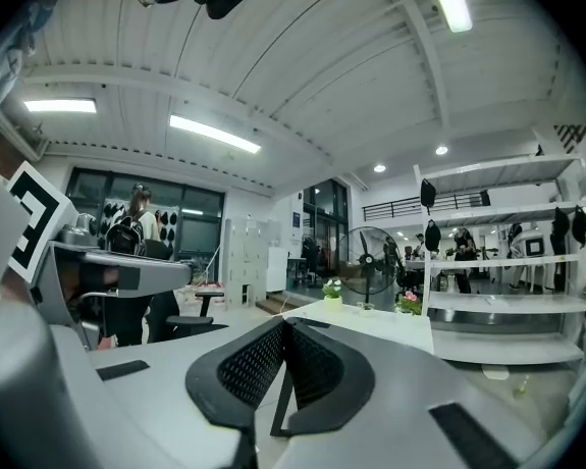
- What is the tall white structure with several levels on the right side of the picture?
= It is a white shelving unit.
- In the actual world, the table at column 371, row 320 is how far from the spot at column 402, row 176 (m)?
= 8.1
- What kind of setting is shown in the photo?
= It is a large indoor workspace with a white ceiling and bright lights.
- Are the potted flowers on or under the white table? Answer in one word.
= On
